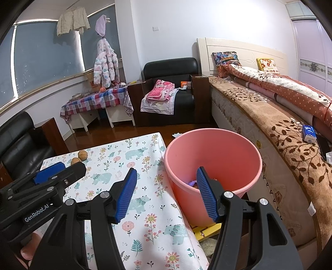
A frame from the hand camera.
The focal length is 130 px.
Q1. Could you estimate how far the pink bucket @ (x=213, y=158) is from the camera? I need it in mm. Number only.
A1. 375

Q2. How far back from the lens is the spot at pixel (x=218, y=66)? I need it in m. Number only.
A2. 1.449

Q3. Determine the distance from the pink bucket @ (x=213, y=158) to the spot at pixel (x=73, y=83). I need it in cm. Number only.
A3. 253.6

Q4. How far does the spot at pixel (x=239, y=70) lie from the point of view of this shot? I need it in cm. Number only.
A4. 102.0

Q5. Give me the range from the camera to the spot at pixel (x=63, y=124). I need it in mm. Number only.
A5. 1617

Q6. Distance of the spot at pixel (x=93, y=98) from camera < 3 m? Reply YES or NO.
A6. YES

